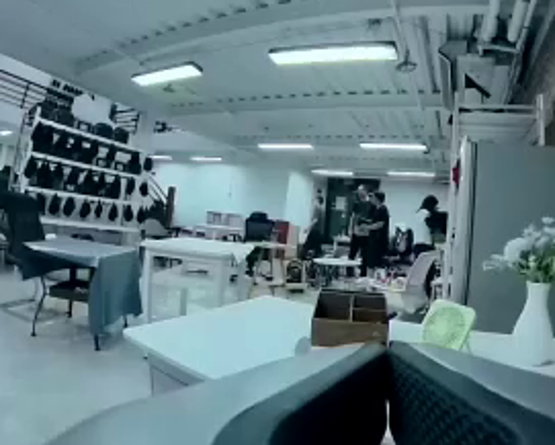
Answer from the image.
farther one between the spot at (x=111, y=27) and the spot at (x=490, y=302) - The spot at (x=111, y=27).
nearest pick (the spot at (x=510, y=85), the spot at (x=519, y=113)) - The spot at (x=519, y=113).
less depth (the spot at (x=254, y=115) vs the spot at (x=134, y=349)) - The spot at (x=134, y=349).
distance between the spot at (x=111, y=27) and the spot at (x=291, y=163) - 2.87 m.
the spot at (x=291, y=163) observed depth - 4.46 m.
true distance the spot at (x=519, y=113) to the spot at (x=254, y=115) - 3.79 m.
